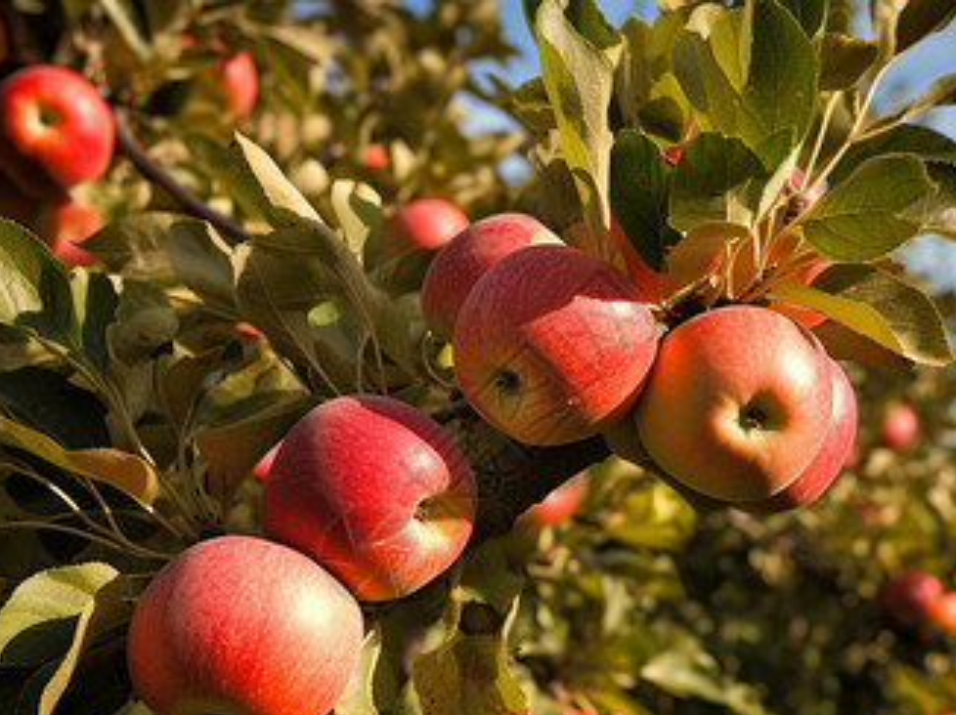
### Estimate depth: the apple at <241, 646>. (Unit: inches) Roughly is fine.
around 18 inches

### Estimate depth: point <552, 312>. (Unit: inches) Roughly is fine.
around 18 inches

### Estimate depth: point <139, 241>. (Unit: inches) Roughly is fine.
around 22 inches

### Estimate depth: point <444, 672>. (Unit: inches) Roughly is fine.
around 19 inches

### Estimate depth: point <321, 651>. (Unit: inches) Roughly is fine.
around 18 inches

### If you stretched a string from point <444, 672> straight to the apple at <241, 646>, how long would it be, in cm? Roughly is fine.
around 8 centimetres

